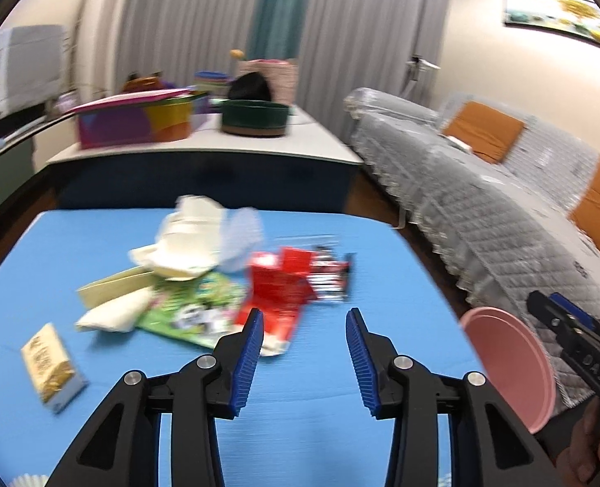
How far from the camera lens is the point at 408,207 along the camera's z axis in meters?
1.033

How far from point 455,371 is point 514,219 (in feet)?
1.850

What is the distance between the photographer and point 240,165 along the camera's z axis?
0.364 m

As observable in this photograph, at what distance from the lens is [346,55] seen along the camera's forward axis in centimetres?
168.6

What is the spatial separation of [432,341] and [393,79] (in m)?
2.409

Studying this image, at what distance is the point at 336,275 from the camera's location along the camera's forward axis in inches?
11.18

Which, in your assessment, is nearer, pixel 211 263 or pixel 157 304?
pixel 157 304

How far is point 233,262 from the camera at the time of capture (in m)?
0.274

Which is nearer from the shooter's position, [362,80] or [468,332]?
[468,332]

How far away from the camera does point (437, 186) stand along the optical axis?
849mm

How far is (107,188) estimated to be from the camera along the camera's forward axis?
0.335m

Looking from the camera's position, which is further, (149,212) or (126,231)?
(149,212)

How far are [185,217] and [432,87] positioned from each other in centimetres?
254.8

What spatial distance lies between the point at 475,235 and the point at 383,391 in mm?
804

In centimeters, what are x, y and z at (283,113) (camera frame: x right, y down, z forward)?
(-3.2, -23.9, 42.2)

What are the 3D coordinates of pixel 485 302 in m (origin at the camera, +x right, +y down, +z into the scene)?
(0.563, 0.175, 0.604)

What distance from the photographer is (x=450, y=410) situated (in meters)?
0.058

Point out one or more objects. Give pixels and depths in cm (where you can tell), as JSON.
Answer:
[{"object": "small tan box", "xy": [51, 368]}, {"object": "red wrapper", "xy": [281, 287], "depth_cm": 23.4}, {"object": "blue table", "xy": [326, 415], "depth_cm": 17.1}, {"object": "dark red-and-black wrapper", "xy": [332, 277], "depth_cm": 28.2}, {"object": "green printed packet", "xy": [195, 308], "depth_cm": 22.0}]
